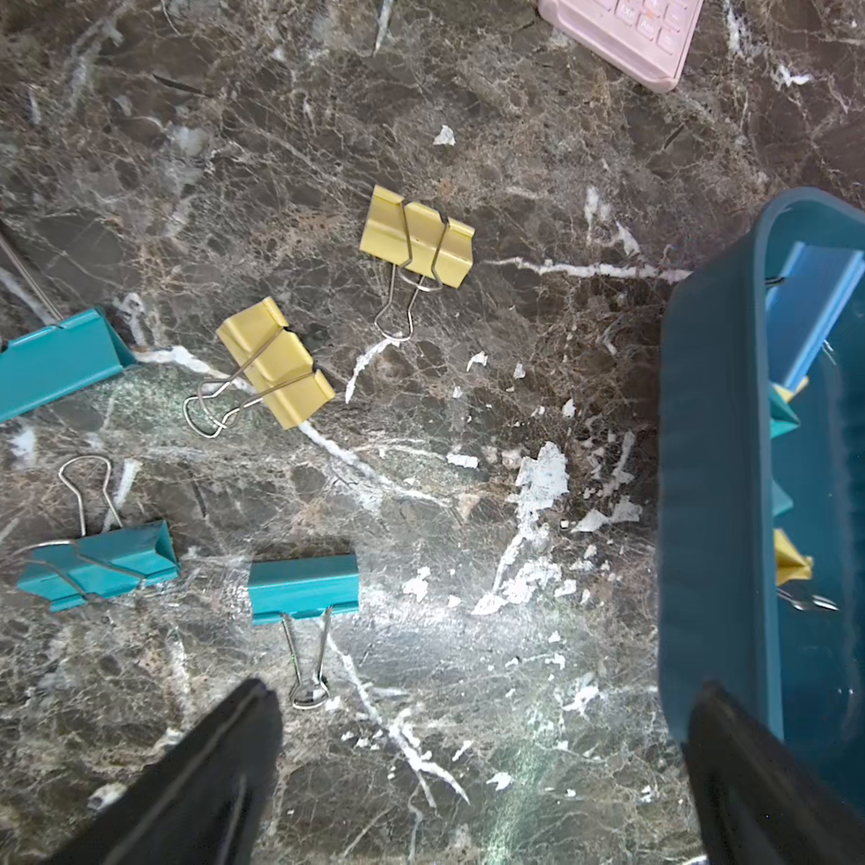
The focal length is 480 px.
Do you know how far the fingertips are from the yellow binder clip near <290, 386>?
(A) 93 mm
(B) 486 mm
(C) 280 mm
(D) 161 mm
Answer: D
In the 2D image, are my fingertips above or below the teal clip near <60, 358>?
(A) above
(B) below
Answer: B
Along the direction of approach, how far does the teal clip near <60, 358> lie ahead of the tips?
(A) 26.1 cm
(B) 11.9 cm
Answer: B
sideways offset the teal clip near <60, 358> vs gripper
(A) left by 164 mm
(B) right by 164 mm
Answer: A
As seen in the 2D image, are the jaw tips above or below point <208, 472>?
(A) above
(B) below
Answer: B
